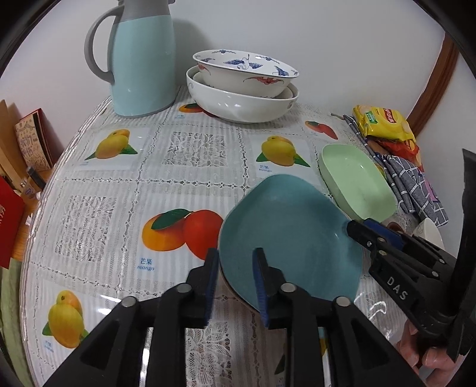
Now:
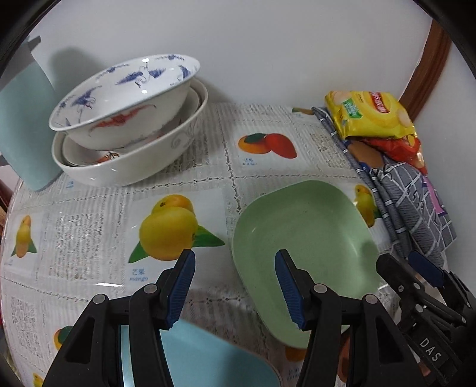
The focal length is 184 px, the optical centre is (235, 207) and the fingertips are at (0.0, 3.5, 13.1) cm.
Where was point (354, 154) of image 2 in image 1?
[371, 147]
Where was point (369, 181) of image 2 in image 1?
[381, 162]
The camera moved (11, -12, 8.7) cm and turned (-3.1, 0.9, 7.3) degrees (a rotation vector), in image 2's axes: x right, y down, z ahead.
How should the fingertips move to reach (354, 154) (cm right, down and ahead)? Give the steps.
Same point in image 1: (371, 147)
Lens distortion: too large to triangulate
Estimated depth ≈ 24.9 cm
Right of the camera ≈ 19.8 cm
Down from the camera ≈ -8.7 cm
Offset = (right, down, depth) − fingertips = (19.8, -8.7, 24.9) − (0.0, 3.5, 13.1) = (19.8, -12.2, 11.8) cm
Between the fingers? no
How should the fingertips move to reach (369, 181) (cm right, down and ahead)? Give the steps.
Same point in image 1: (381, 162)
Lens distortion: too large to triangulate
Estimated depth ≈ 22.1 cm
Right of the camera ≈ 20.3 cm
Down from the camera ≈ -3.9 cm
Offset = (right, down, depth) − fingertips = (20.3, -3.9, 22.1) − (0.0, 3.5, 13.1) = (20.3, -7.4, 9.0) cm
Between the fingers? no
